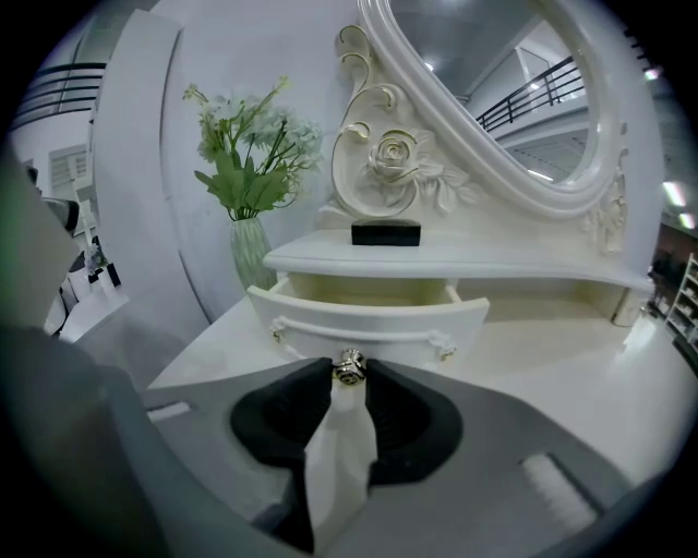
Along the camera's viewing axis, the drawer seen at (372,320) is 4 in out.
Along the camera's viewing axis, the raised shelf seen at (458,259) is 5 in out.
Along the camera's viewing axis, the point at (352,133) is 7 in out.
